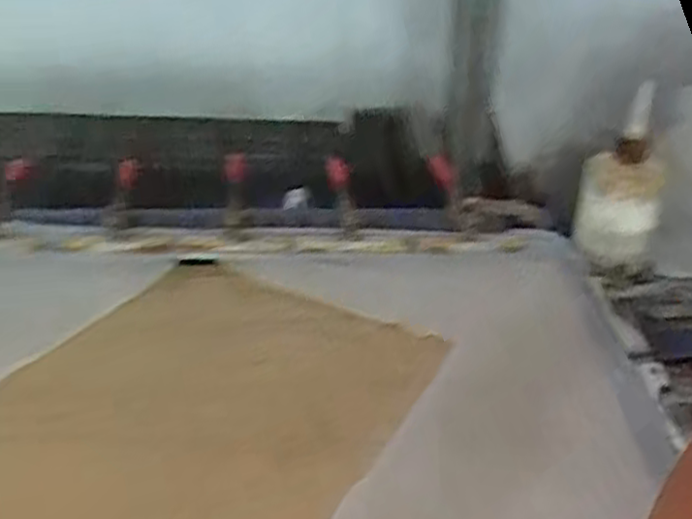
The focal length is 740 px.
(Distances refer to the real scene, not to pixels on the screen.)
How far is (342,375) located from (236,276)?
0.773ft

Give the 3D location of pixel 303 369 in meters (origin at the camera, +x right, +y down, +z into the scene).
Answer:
(-0.047, 0.123, 0.827)

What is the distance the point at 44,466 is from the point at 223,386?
19.7 centimetres

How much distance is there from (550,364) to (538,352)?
0.070 feet

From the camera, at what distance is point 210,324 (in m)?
0.90

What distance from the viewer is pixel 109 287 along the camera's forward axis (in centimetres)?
98.6

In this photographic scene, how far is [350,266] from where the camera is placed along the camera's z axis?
38.78 inches

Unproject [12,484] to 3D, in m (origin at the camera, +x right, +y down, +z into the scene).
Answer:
(-0.306, 0.207, 0.681)

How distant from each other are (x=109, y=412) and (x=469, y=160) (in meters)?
1.52

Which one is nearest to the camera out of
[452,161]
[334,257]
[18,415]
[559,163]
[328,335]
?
[18,415]

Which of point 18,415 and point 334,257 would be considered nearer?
point 18,415

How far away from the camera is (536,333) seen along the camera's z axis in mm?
879

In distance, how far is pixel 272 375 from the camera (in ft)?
2.71

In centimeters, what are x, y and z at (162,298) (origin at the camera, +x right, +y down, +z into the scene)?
(-23.8, 5.1, 96.0)

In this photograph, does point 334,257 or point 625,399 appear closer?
point 625,399

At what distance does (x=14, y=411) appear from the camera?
749mm

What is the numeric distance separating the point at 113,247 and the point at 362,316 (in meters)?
0.37

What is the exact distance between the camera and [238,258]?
1.00 m

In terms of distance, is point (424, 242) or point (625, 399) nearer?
point (625, 399)

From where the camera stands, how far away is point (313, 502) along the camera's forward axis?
0.66m

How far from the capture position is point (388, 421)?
785mm

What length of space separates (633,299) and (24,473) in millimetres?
674

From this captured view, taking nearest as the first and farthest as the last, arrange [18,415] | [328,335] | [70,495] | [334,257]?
[70,495]
[18,415]
[328,335]
[334,257]
